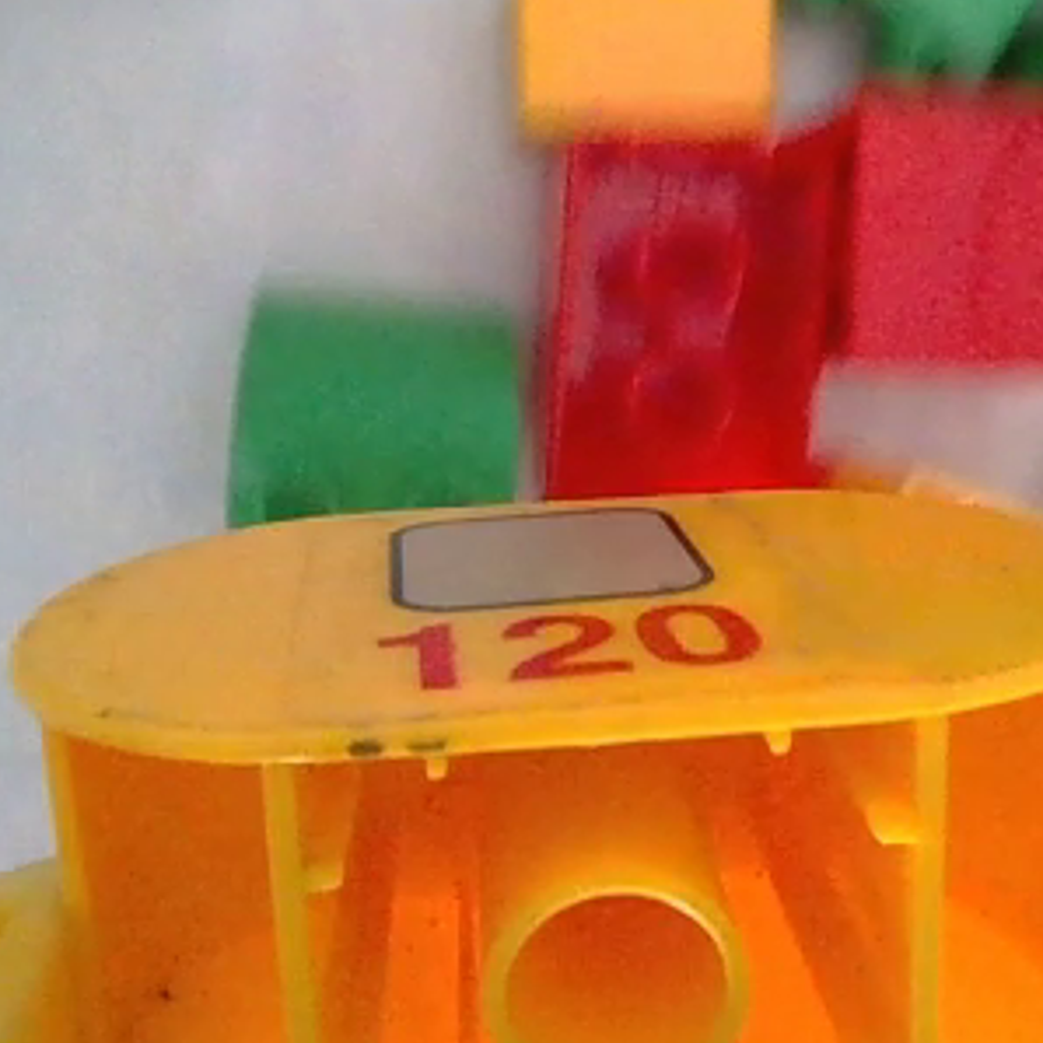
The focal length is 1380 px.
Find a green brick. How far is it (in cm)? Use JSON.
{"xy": [369, 404], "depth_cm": 15.4}
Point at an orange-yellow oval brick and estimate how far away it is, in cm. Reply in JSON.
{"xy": [575, 635], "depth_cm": 7.4}
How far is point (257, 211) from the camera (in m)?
0.175
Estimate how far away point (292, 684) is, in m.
0.068
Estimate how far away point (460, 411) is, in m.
0.157
